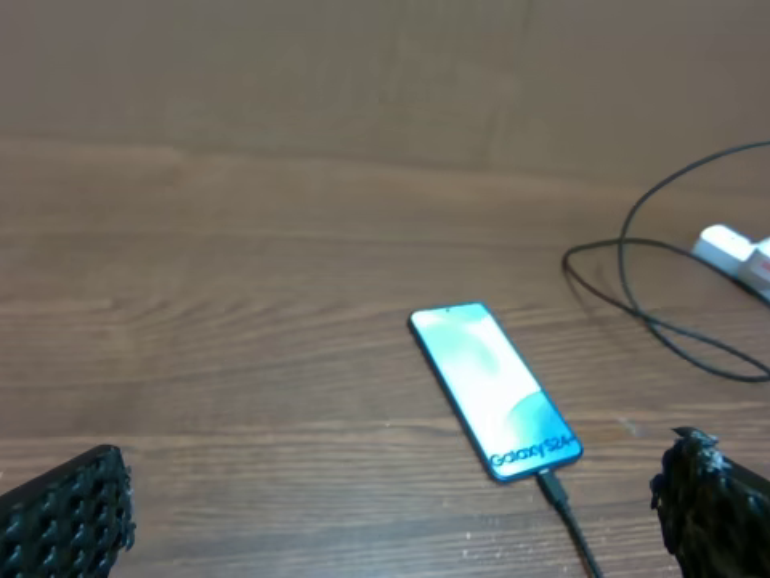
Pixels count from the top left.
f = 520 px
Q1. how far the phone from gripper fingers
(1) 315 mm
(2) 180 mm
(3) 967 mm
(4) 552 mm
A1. (1) 315 mm

